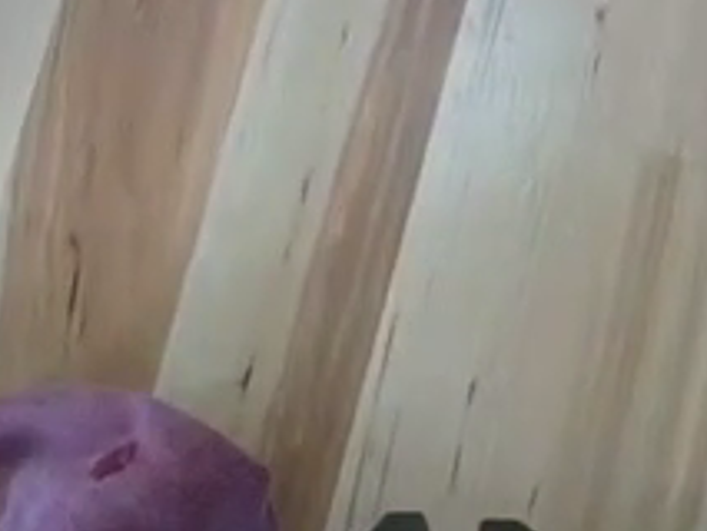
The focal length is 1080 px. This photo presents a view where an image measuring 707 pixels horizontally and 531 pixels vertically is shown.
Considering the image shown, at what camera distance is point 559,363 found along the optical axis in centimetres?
24.3

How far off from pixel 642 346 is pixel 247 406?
0.091 meters

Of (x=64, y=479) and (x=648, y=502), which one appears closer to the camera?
(x=64, y=479)

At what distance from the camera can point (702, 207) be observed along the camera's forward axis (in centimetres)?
25.0

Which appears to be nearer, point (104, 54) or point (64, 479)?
point (64, 479)

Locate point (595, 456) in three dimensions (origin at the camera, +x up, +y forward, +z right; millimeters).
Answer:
(-43, 239, 55)

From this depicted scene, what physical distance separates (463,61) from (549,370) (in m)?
0.074

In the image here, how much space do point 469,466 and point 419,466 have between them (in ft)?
0.037

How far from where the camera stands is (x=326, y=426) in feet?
0.786

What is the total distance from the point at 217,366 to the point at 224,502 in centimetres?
5.6

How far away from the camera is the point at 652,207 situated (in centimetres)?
25.0

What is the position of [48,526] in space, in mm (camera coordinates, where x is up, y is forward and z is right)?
(-46, 184, -53)

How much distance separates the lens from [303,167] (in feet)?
0.819

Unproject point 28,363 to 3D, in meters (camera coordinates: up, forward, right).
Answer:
(-0.022, 0.240, -0.072)

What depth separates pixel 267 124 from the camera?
0.824ft

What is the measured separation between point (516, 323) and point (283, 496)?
6.5 cm

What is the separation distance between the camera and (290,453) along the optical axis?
0.782 ft

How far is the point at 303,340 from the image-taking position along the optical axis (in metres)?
0.243

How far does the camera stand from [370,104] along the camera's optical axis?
25.2cm

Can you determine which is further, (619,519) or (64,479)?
(619,519)

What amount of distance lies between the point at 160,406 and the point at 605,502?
0.105 meters
